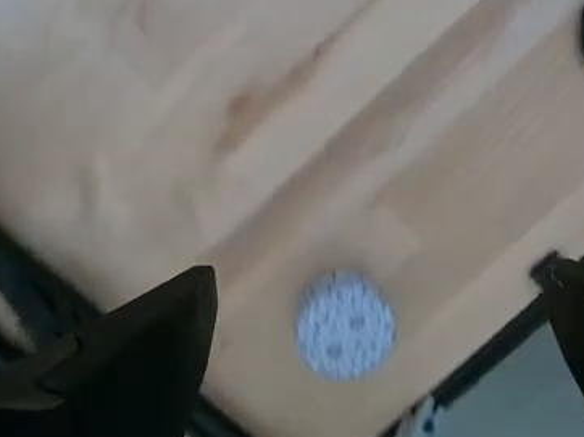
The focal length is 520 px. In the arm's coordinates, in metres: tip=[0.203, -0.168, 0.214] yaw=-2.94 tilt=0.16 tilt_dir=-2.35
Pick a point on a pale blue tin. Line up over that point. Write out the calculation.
Pale blue tin: pixel (344, 328)
Spot straight below the gripper: (299, 127)
Offset right in the picture ≈ 0.023 m
Offset up in the picture ≈ -0.121 m
Picture right, in the arm's axes = (cos(yaw), sin(yaw)) = (cos(-2.94), sin(-2.94)) = (-0.980, -0.200)
Picture up, in the arm's axes = (-sin(yaw), cos(yaw)) = (0.200, -0.980)
Move = offset right × picture right + offset up × picture up = 0.023 × (-0.980, -0.200) + (-0.121) × (0.200, -0.980) = (-0.047, 0.114) m
Target = tip + move = (0.203, -0.168) + (-0.047, 0.114) = (0.156, -0.054) m
Distance to move = √((-0.047)² + 0.114²) = 0.123 m
Lined up already (within 0.02 m)? 0.123 ≥ 0.02, so no
